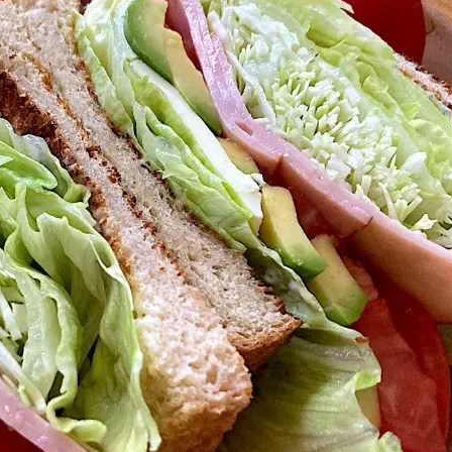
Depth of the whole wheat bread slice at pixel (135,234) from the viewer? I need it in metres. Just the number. 0.231
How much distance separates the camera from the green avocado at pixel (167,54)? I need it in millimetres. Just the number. 251
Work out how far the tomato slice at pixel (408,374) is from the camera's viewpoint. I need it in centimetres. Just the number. 24.1
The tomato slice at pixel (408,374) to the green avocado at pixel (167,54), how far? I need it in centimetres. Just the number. 9.4
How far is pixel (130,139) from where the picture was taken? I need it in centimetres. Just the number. 24.8
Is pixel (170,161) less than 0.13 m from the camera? nope
